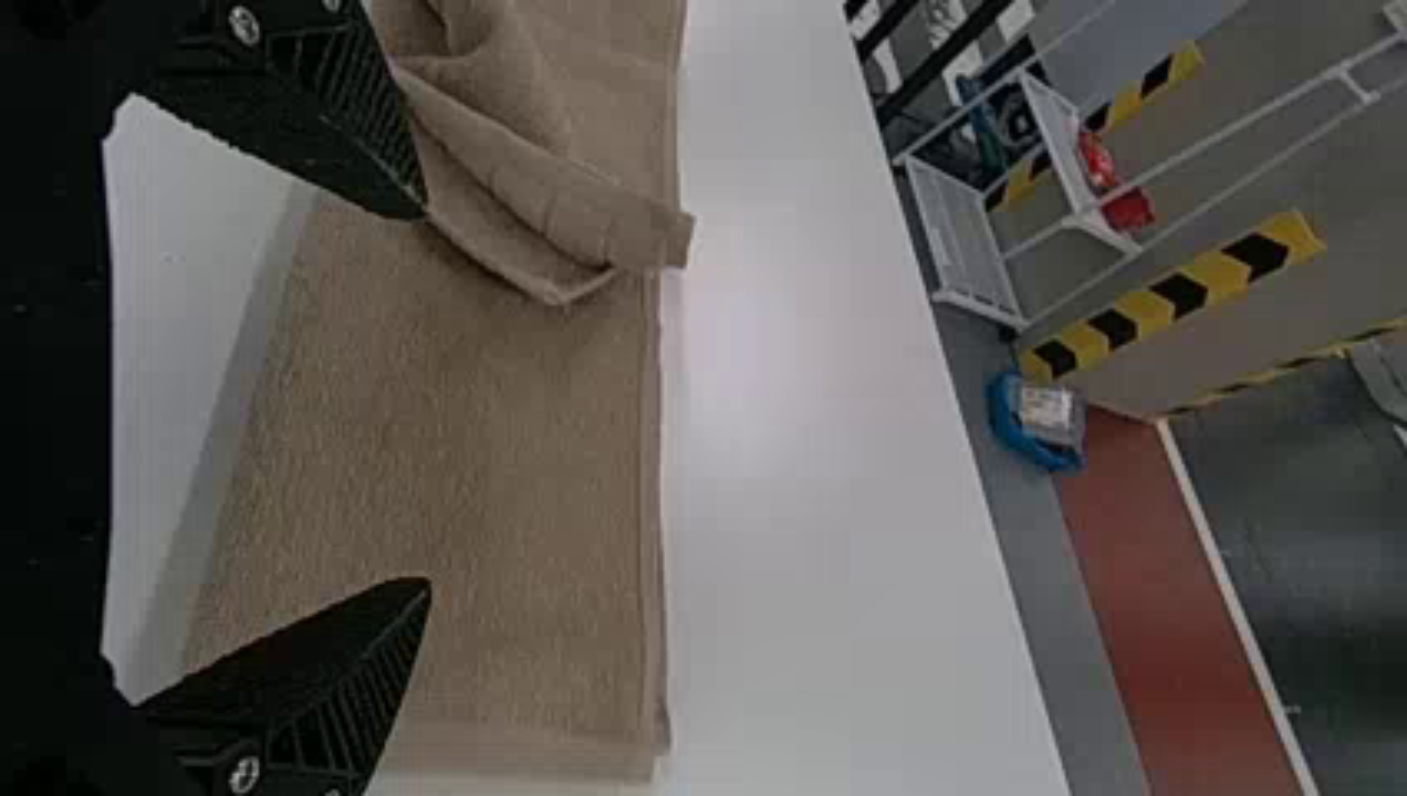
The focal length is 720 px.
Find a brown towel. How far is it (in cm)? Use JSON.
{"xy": [452, 456], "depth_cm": 28.1}
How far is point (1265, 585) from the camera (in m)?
2.664
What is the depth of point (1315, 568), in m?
3.033
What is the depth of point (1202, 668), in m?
2.150
